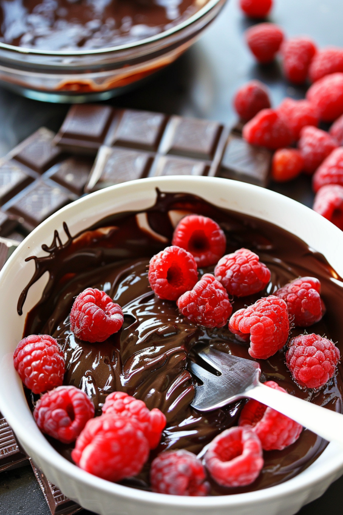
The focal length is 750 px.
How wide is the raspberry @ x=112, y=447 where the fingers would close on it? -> 2.1 cm wide.
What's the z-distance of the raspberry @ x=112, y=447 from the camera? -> Approximately 20.5 cm.
